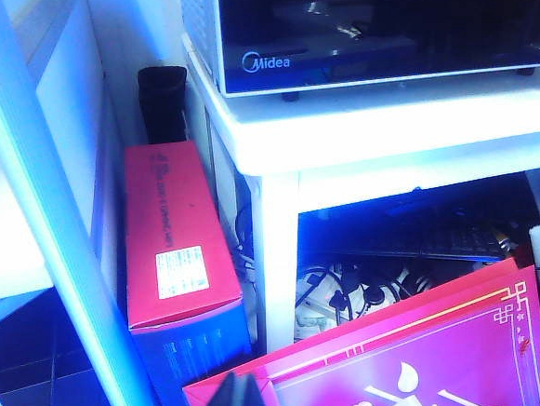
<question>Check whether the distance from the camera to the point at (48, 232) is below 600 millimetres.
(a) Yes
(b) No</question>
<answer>a</answer>
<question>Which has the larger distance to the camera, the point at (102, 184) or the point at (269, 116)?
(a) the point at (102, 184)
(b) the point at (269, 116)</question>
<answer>a</answer>
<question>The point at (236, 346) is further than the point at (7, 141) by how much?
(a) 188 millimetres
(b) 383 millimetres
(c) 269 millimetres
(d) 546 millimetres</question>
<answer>a</answer>
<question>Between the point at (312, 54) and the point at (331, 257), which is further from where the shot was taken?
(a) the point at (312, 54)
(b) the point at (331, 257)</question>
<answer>b</answer>
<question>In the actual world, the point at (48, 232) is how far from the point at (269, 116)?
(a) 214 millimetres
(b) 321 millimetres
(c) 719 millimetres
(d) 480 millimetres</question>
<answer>a</answer>
